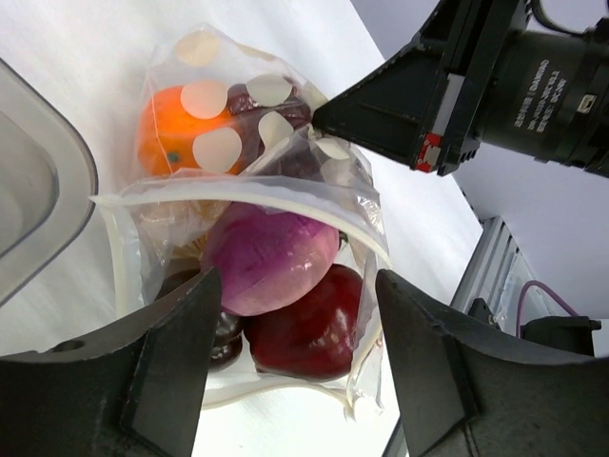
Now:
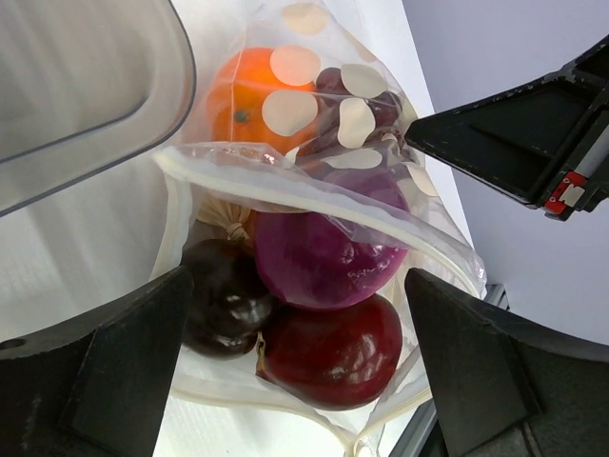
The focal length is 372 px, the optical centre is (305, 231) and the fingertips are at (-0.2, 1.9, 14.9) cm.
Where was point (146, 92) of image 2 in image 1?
[56, 191]
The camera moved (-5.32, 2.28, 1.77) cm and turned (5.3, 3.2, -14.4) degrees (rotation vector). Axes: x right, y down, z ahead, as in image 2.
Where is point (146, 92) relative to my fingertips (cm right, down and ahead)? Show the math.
Same point in image 1: (56, 191)
Lens distortion: small
Corrected for the turn = (56, 191) rotated by (-5.3, -3.2, 14.4) degrees = (43, 160)
Shift in x = 43 - 146 = -103 px
Pixels from centre = 43 - 305 = -262 px
Depth = (focal length × move right - pixels from centre × move ahead) / shift = (372 × (-5.32) - (-262) × 1.77) / (-103) = (-1979.04 - (-463.74)) / (-103) = -1515.3 / (-103) = 14.7 cm
Right of the camera = (x - centre x) × depth / focal length = (146 - 305) × 14.7 / 372 = -6.3 cm
Down from the camera = (y - centre y) × depth / focal length = (92 - 231) × 14.7 / 372 = -5.5 cm
Offset = (right, down, depth) - fingertips = (-6.3, -5.5, 14.7) - (-0.2, 1.9, 14.9) = (-6.1, -7.4, -0.2) cm
If I closed now, would that point be between the fingertips? no
